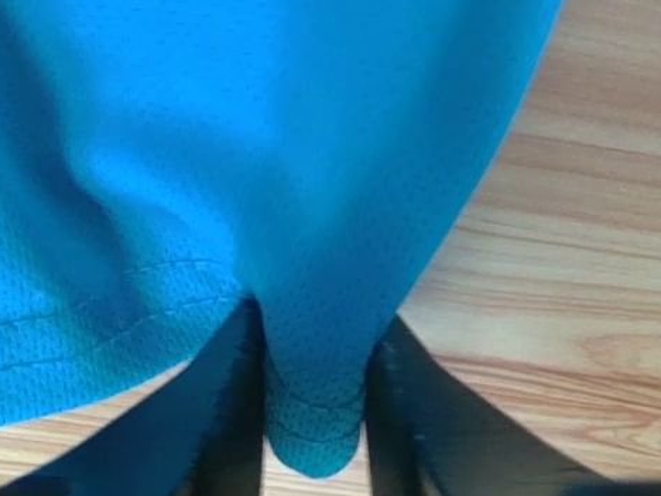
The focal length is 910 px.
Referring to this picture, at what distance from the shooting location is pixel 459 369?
16.3cm

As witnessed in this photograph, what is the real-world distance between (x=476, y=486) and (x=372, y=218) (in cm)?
6.3

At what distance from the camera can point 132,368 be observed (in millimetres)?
149

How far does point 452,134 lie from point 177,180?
1.56 inches

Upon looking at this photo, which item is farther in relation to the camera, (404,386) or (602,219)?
(602,219)

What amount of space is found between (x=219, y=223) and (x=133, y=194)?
13 millimetres

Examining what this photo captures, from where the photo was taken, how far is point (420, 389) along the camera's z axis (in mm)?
101

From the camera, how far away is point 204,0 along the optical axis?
0.12 metres

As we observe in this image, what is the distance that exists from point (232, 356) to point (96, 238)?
0.04 metres

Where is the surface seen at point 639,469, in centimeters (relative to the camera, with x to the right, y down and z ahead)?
(6.1, 4.4, 18.3)

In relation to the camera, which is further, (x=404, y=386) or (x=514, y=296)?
(x=514, y=296)

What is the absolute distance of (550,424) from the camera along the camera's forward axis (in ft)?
0.57

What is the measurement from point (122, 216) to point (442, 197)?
0.157 feet

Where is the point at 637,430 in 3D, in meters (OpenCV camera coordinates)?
(0.058, 0.034, 0.174)

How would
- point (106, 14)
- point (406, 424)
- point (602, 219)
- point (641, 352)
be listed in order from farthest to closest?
point (641, 352) → point (602, 219) → point (106, 14) → point (406, 424)

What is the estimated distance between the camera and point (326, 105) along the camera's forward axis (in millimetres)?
124

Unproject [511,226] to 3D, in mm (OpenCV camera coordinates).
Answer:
(28, -3, 141)

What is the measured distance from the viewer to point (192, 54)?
4.72 inches

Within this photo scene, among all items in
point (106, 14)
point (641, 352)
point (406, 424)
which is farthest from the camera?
point (641, 352)

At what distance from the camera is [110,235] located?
139 millimetres

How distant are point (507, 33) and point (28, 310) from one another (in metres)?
0.08

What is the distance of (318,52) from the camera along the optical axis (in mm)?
119

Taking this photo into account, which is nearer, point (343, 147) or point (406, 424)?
point (406, 424)
